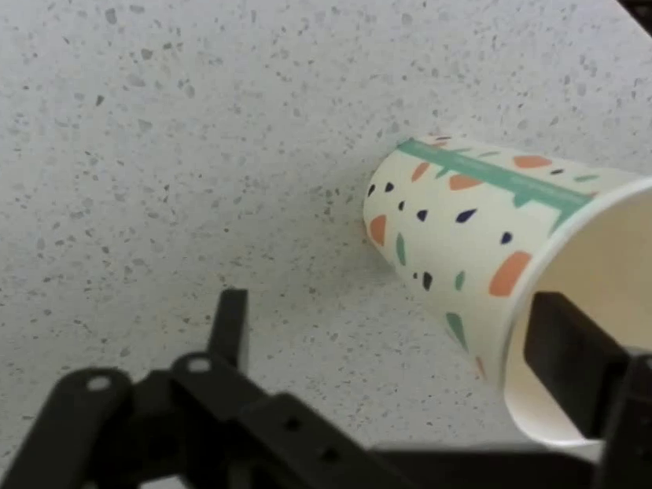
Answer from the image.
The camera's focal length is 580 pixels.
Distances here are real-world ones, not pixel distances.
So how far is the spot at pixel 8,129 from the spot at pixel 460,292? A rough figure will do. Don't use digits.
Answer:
sixteen centimetres
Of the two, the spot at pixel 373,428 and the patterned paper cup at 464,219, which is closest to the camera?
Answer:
the patterned paper cup at 464,219
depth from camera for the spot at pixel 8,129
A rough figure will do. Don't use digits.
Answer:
nineteen centimetres
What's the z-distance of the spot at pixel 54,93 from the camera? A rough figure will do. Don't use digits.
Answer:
nineteen centimetres
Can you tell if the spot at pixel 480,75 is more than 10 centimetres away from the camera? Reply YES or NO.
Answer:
YES
